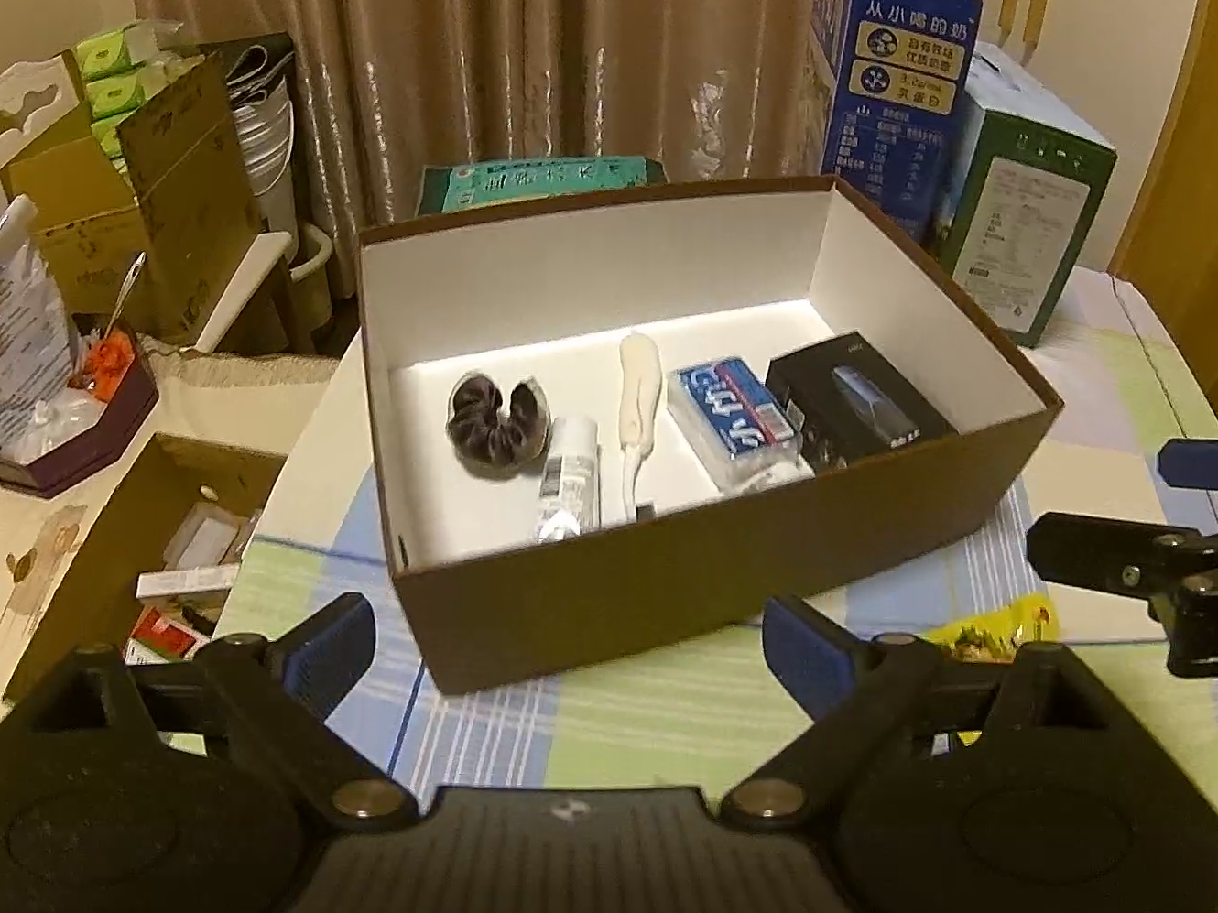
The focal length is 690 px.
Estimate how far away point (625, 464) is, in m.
0.41
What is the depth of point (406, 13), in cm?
121.6
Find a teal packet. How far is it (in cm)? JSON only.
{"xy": [540, 175], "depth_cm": 56.1}
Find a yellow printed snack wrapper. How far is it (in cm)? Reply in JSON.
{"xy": [991, 635], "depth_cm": 31.5}
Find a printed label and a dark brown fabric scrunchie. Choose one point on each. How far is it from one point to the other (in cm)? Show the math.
Printed label: at (569, 485), depth ≈ 36.6 cm
Dark brown fabric scrunchie: at (494, 424), depth ≈ 38.8 cm
Offset in the image plane ≈ 5.4 cm
Depth offset = 38.8 − 36.6 = 2.2 cm
Straight-line distance = √(offset in the image plane² + depth offset²) = √(5.4² + 2.2²) = 5.8 cm
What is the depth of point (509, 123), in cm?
132.5
